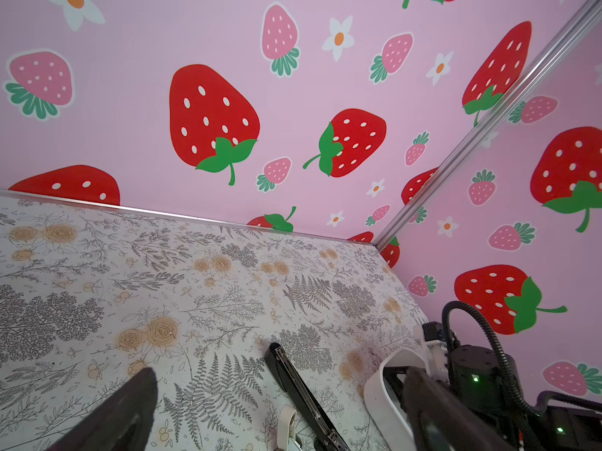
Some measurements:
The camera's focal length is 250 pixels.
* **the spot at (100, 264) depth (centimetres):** 37.2
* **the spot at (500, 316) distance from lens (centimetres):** 70.4
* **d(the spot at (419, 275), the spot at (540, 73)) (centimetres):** 59.3
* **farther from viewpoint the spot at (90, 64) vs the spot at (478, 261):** spot at (478, 261)
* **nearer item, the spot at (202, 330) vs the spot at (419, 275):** spot at (202, 330)
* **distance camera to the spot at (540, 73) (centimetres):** 71.3
